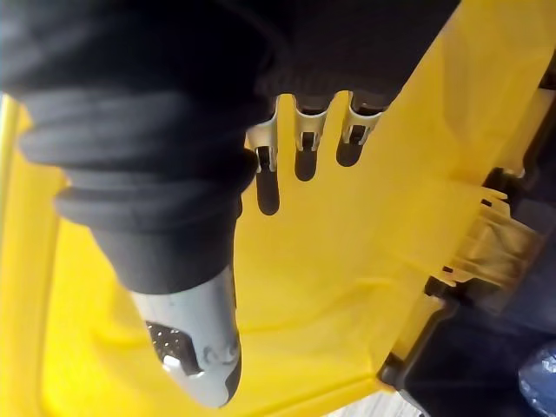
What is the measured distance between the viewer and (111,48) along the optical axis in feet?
0.118

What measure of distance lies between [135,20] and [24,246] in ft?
0.558

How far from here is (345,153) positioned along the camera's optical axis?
0.146 metres

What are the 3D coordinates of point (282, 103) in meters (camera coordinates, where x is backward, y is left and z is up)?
(-0.171, -0.009, 0.074)

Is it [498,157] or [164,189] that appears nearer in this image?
[164,189]

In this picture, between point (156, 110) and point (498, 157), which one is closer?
point (156, 110)

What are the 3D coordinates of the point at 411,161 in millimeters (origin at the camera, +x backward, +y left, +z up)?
(-238, -129, 50)

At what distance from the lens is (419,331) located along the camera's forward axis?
0.288 metres

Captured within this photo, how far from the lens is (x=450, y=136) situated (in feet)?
0.811

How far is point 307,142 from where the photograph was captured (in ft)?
0.451

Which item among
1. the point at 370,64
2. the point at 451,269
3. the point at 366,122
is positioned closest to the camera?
the point at 370,64

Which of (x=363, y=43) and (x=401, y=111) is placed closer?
(x=363, y=43)

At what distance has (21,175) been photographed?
0.450ft

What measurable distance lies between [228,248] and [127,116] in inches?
1.22

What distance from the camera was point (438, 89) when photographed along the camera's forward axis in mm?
225

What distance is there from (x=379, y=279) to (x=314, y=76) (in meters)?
0.247

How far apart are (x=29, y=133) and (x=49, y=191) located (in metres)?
0.130

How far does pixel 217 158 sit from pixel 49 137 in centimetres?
2.7

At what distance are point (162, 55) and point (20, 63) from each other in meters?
0.020

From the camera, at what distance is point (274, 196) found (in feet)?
0.548

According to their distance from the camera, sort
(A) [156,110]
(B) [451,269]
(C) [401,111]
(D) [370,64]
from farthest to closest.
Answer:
(B) [451,269], (C) [401,111], (D) [370,64], (A) [156,110]

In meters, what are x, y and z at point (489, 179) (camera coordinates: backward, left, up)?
(-0.265, -0.224, 0.038)

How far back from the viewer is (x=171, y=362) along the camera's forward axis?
0.061 metres
